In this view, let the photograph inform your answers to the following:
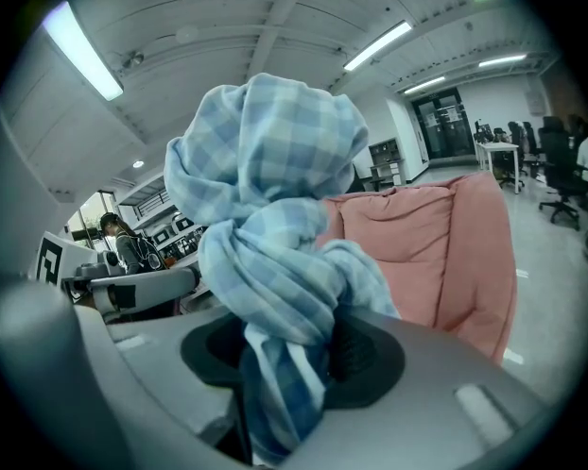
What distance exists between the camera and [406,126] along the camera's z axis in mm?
2826

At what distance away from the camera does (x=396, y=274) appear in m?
0.401

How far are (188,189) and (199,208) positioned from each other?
17mm

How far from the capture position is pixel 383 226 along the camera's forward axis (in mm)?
417

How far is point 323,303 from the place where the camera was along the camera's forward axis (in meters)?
0.075

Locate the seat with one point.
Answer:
(424,245)

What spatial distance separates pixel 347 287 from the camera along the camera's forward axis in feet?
0.279

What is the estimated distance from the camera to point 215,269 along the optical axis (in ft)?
0.216

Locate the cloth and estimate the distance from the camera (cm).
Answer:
(273, 207), 8.4 cm

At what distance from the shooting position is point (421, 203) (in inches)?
12.74

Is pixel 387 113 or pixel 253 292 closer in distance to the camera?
pixel 253 292

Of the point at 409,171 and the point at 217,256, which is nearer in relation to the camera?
the point at 217,256

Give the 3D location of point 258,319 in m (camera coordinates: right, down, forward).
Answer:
(-0.018, 0.043, 0.064)

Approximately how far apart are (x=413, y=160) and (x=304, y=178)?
4.950m

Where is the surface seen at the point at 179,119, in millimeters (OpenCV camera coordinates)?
(-1999, -2027, 1638)

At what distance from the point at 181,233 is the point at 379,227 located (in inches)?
89.62

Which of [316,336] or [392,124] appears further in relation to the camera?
[392,124]

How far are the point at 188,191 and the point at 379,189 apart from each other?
179.48 inches

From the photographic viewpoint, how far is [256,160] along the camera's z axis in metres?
0.080
